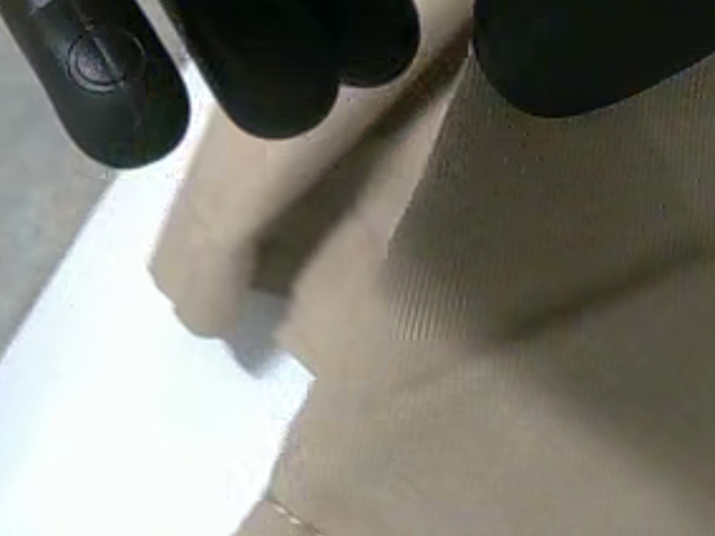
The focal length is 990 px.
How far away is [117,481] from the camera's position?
0.370 m

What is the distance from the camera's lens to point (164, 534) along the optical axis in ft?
1.048

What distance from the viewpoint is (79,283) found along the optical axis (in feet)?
1.821

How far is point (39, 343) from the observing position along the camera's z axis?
1.844 ft

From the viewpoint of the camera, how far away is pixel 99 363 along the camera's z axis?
17.92 inches
